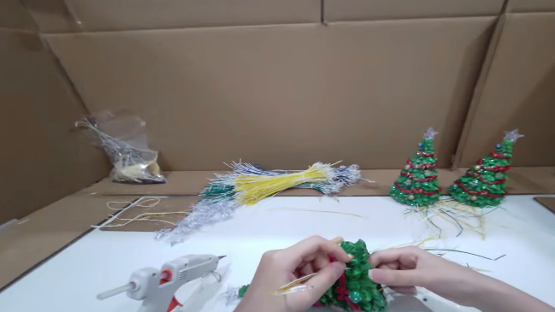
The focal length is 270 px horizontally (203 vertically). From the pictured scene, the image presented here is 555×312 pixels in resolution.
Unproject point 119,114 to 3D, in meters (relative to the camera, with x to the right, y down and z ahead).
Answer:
(-0.394, -0.135, 0.757)

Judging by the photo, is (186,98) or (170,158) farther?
(170,158)

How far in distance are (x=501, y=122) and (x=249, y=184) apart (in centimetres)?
64.7

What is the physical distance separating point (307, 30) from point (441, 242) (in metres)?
0.601

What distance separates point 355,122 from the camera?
66.5 cm

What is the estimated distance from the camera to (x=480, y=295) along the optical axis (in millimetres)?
211

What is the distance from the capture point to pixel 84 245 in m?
0.470

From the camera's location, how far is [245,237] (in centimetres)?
44.7

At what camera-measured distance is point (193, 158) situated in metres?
0.786

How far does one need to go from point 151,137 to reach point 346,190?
0.545 m

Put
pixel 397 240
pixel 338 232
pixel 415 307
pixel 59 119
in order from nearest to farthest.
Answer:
pixel 415 307
pixel 397 240
pixel 338 232
pixel 59 119

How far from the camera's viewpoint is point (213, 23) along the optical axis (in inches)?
24.71

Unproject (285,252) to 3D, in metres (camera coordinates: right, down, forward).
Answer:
(0.007, 0.114, 0.228)

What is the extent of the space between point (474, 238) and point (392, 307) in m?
0.219

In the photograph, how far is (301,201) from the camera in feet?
1.858

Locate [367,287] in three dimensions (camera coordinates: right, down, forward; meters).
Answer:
(0.089, 0.175, 0.240)

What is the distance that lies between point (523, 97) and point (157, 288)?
84.2 cm

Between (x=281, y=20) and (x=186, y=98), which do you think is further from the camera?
(x=186, y=98)

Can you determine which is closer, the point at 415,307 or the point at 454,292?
the point at 454,292

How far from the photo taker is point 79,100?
74.5cm

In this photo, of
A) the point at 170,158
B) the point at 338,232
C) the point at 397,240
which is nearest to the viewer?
the point at 397,240

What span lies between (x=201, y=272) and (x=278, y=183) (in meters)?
0.314

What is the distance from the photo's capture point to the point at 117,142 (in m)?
0.781
